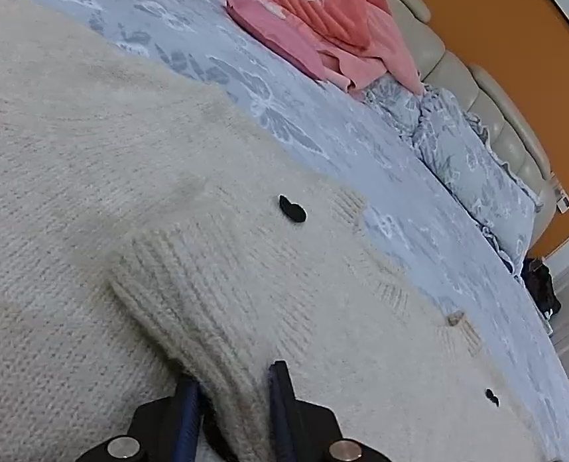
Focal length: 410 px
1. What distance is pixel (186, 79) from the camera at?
Close to 10.4 inches.
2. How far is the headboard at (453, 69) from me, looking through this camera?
The headboard at (453, 69) sits about 60.1 inches away.
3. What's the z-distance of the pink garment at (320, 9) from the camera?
41.5 inches.
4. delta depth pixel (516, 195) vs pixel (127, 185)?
That's about 47.8 inches.
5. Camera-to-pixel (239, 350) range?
I'd estimate 4.4 inches.
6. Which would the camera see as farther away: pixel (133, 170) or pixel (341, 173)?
Pixel (341, 173) is further.
